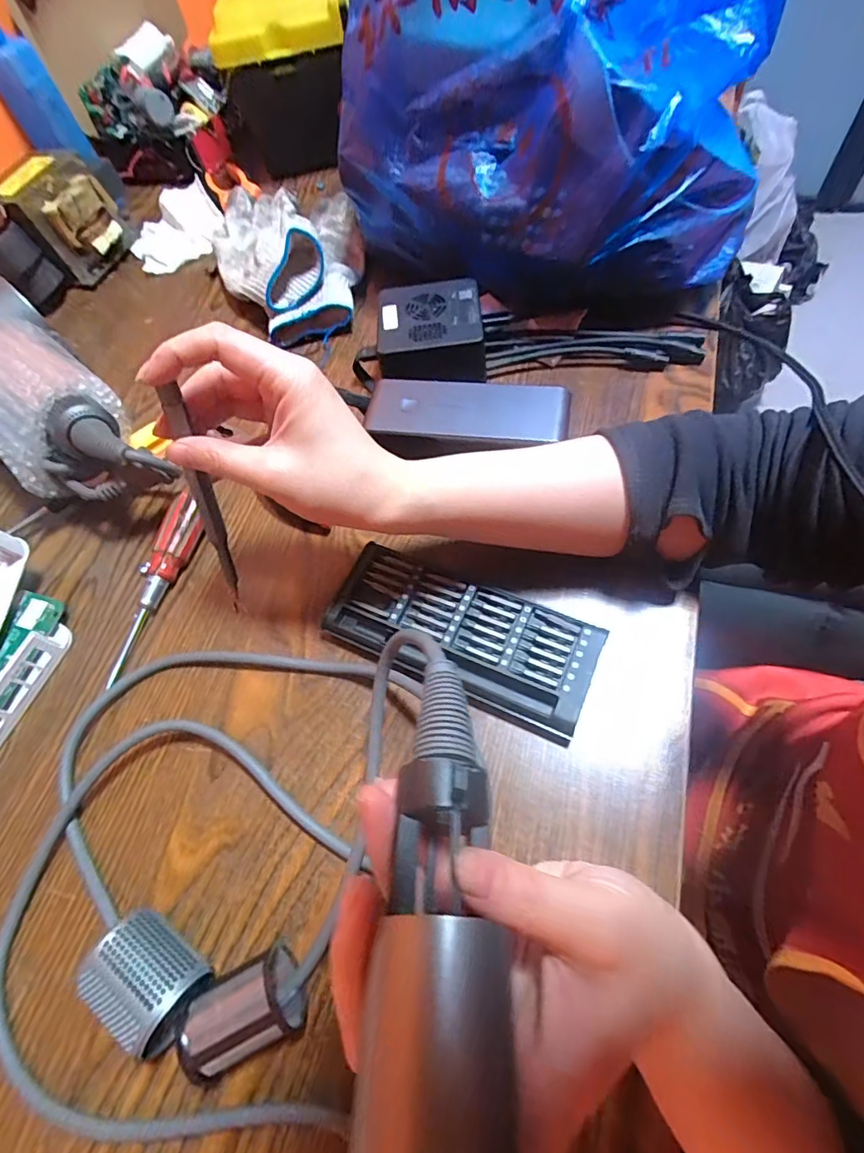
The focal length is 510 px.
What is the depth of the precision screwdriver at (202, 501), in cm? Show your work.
Edges: (163, 384), (238, 604)
Actual size parallel to the image plane ≈ 12.8 cm
Size in the image = √((238 − 163)² + (604 − 384)²) = 232 px
Depth = focal length × actual size / size in the image = 510 × 12.8 / 232 = 28.1 cm
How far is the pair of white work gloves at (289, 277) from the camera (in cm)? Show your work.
Edges: (284, 189), (284, 347)
Actual size parallel to the image plane ≈ 14.6 cm
Size in the image = 347 − 189 = 158 px
Depth = focal length × actual size / size in the image = 510 × 14.6 / 158 = 47.1 cm
